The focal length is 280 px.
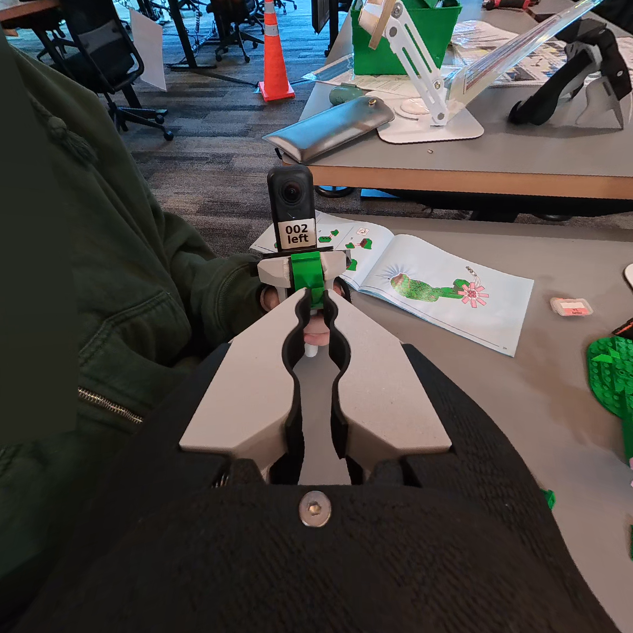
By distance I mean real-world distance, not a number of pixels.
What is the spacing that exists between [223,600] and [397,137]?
1.781ft

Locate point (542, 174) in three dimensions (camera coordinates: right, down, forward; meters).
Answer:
(0.306, -0.192, 0.374)

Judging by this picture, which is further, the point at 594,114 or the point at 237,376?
the point at 594,114

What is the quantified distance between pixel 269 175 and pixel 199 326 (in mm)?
188

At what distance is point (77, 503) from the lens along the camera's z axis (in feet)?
0.650

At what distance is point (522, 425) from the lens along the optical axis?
27.2cm

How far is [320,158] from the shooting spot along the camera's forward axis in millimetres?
427

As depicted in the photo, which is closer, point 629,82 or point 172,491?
point 172,491

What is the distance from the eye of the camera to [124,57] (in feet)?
6.406

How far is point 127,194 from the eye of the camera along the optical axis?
11.30 inches

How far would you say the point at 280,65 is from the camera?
2.383 metres

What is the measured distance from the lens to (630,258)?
38.1 cm

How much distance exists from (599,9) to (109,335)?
2.237 m

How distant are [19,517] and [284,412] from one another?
0.732 feet

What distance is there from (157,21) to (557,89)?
6.656 meters

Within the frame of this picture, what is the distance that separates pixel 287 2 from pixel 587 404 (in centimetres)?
672.6

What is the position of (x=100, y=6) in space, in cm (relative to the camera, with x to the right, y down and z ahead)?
(-133.6, -191.2, 171.9)

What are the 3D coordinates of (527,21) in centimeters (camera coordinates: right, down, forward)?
(62.5, -87.6, 82.1)

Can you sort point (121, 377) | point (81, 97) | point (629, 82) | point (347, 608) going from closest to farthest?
point (347, 608) → point (121, 377) → point (81, 97) → point (629, 82)

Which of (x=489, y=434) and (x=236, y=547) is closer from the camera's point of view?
(x=236, y=547)

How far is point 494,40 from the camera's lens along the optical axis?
71.9 centimetres

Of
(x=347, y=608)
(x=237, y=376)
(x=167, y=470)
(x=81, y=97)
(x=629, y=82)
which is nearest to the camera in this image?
(x=347, y=608)

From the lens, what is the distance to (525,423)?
0.273 m
